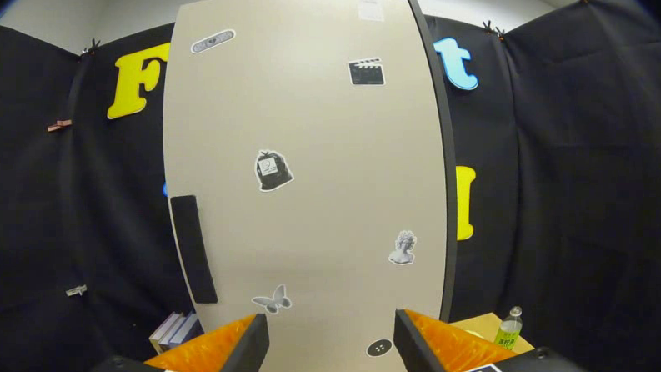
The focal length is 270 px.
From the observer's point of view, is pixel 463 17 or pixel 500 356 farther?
pixel 463 17

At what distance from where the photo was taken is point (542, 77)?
442mm

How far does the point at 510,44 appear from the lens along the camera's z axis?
0.51 metres

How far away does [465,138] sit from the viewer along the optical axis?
0.54m

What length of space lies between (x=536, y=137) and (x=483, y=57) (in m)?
0.26

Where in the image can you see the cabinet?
(431,140)

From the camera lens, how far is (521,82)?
1.700 feet

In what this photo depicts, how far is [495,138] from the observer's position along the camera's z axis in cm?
54.7

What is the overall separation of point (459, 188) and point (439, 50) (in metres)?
0.36

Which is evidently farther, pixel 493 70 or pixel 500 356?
pixel 493 70

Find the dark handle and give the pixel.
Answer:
[192,249]

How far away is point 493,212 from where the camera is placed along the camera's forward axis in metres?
0.56

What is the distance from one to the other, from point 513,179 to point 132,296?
41.86 inches

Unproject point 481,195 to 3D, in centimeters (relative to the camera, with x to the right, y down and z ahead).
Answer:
(34.1, 2.0, 55.2)

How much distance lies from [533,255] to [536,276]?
63 mm

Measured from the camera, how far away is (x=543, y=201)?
49.8 centimetres

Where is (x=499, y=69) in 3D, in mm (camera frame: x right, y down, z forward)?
(429, -349, 541)

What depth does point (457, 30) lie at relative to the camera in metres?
0.52

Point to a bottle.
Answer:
(509, 328)

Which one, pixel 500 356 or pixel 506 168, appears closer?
pixel 500 356
